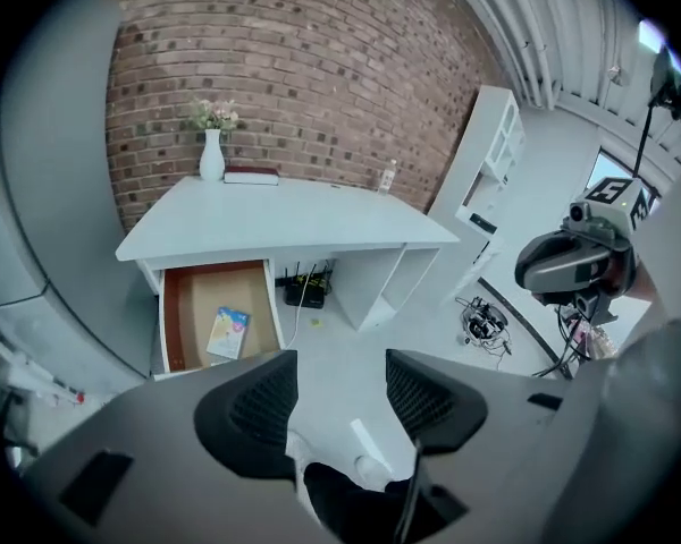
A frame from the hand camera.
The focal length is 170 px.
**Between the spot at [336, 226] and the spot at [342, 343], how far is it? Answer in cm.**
81.4

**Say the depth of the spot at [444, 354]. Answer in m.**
1.133

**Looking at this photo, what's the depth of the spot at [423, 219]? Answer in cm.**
88.2

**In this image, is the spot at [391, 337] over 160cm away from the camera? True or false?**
false

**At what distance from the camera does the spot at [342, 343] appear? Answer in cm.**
105.2

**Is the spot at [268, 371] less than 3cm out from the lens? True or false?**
false

